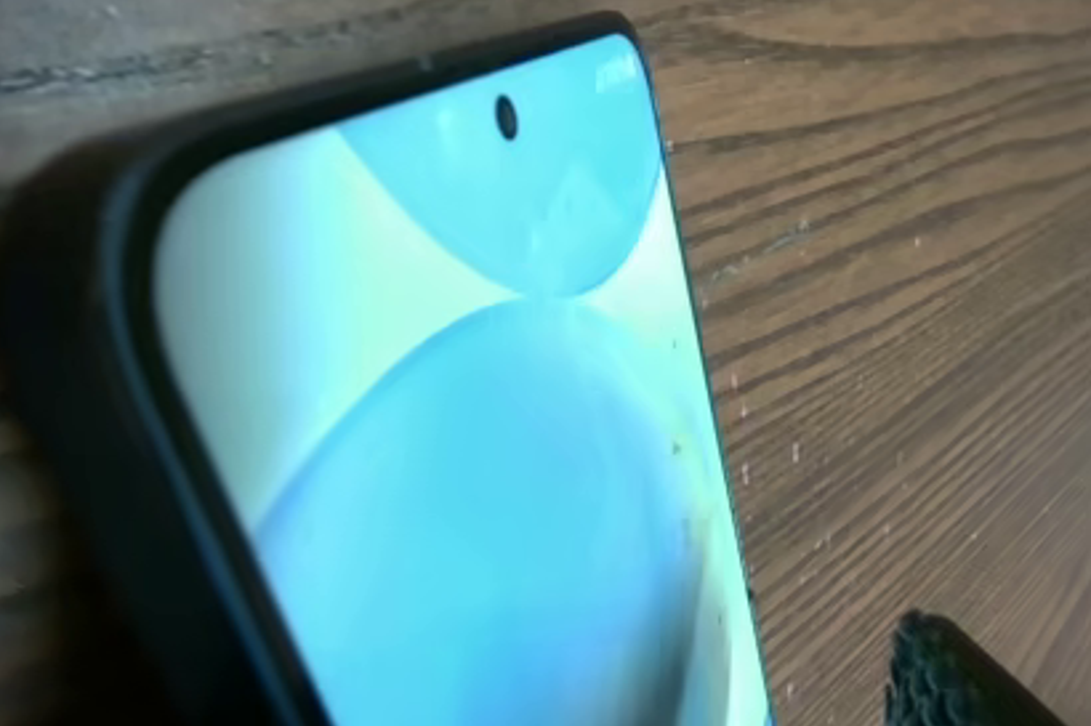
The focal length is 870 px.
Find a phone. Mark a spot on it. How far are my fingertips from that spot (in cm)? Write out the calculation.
Where the fingertips would meet: at (653, 665), depth ≈ 9.5 cm
Phone: at (349, 333), depth ≈ 6.9 cm
Forward = object depth - fingertip depth = 6.9 - 9.5 = -2.6 cm
Right of the fingertips ≈ -2.4 cm
Down from the fingertips ≈ -3.6 cm
Total distance = √(forward² + right² + down²) = √((-2.6)² + (-2.4)² + (-3.6)²) = 5.0 cm
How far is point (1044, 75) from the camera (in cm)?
19.2
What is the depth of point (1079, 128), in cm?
21.0
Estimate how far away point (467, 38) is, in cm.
9.0
